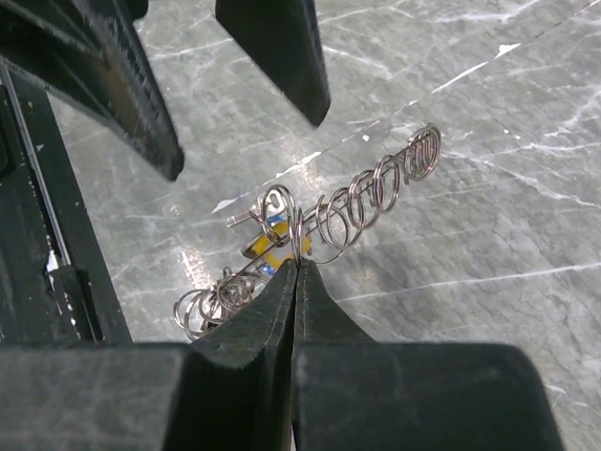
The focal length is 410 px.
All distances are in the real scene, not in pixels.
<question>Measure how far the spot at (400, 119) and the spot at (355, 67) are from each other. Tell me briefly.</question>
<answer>Roughly 2.9 inches.</answer>
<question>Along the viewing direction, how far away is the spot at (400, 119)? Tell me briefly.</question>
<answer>14.5 inches.</answer>
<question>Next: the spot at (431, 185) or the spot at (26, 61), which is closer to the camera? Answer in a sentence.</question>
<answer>It looks like the spot at (26, 61) is nearer.</answer>
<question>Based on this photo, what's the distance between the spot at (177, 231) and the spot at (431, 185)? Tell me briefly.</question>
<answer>Estimated: 8.7 inches.</answer>
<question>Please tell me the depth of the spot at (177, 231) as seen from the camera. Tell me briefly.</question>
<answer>Around 14.3 inches.</answer>
